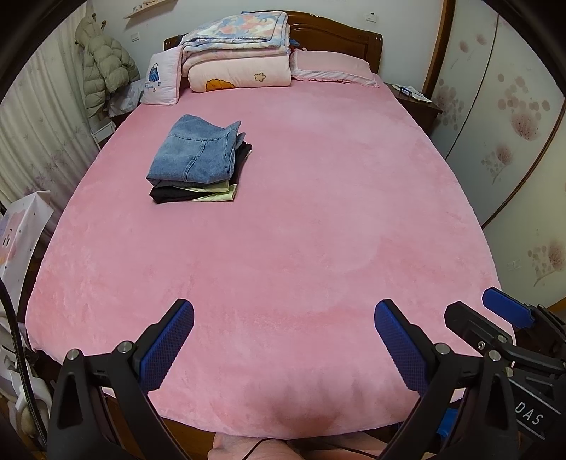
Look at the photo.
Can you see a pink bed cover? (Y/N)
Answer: Y
